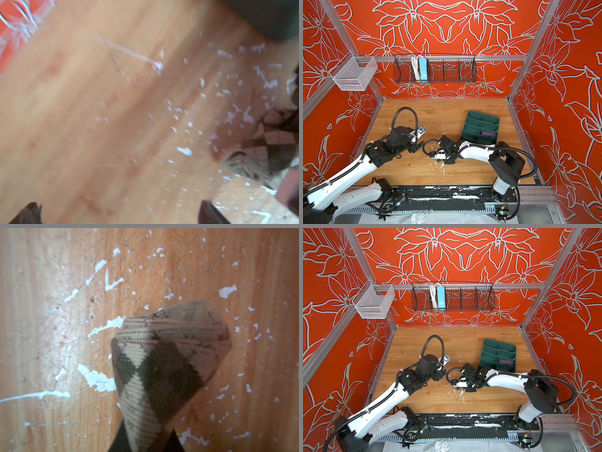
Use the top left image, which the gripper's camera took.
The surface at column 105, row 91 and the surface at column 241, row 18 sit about 10 inches from each other.
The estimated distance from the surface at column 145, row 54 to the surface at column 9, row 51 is 16 inches.
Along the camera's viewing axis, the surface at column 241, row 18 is 13 inches out.
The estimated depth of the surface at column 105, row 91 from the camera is 14 inches.
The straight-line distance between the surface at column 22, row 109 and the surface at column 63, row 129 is 5 inches.
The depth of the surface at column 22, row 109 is 16 inches.
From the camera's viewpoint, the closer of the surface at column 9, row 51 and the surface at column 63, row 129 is the surface at column 63, row 129.
